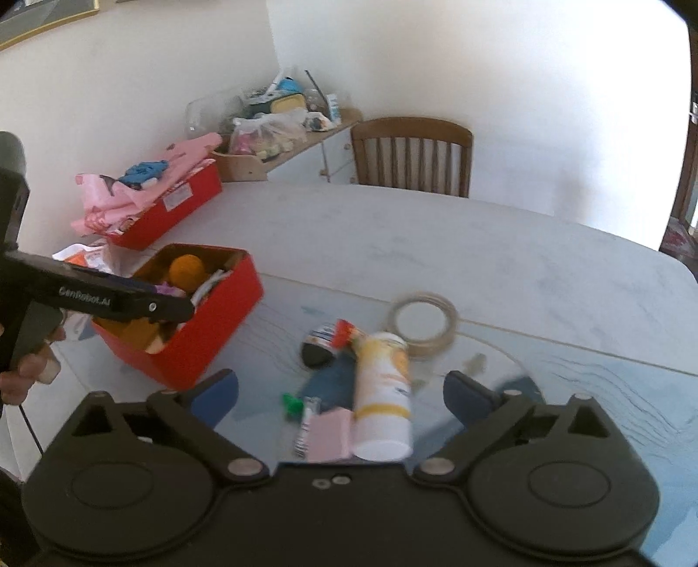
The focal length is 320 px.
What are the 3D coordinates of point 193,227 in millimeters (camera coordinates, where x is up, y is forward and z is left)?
(152, 636, 319)

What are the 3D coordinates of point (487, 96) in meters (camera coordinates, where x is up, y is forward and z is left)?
(0.682, 0.863, -0.492)

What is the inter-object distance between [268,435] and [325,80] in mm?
1273

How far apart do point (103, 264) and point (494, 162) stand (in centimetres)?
120.9

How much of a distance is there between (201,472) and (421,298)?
12.35 inches

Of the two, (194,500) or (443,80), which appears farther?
(443,80)

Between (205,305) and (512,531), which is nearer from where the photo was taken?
(512,531)

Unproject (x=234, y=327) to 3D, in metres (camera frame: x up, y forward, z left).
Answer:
(-0.036, 0.372, 0.129)

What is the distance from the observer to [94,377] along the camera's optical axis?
343 mm

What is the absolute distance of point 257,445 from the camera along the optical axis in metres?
0.26

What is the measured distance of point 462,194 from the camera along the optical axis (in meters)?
1.05

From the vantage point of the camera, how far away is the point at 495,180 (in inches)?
41.43

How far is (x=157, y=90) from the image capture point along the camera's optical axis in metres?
0.70

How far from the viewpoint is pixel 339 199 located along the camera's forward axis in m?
0.60

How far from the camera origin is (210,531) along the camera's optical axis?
1.50 inches

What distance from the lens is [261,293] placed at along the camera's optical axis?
417 millimetres

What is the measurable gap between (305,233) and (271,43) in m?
1.09

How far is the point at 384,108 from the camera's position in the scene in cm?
107.0

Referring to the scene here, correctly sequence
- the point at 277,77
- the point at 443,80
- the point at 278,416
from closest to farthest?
the point at 278,416 → the point at 443,80 → the point at 277,77

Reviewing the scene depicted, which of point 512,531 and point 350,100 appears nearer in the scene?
point 512,531

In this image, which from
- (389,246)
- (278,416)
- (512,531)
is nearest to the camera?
(512,531)

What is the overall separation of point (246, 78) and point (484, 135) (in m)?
0.90

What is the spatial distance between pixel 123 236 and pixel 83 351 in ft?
1.04
